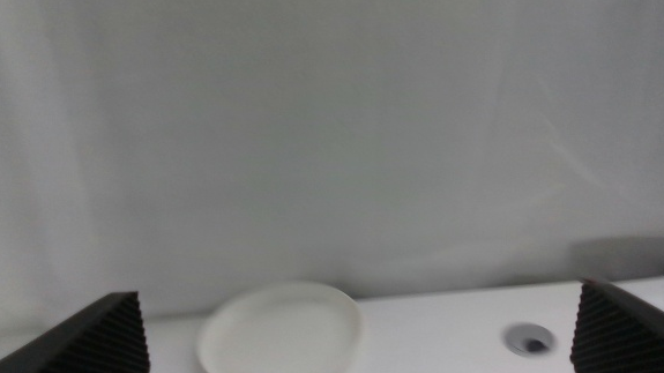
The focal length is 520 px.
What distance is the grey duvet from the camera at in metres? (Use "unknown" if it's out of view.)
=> unknown
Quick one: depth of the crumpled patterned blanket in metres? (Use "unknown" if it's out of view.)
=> unknown
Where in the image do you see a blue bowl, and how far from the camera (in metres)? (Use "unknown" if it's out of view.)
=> unknown
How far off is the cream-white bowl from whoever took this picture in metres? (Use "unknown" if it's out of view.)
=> 0.589 meters
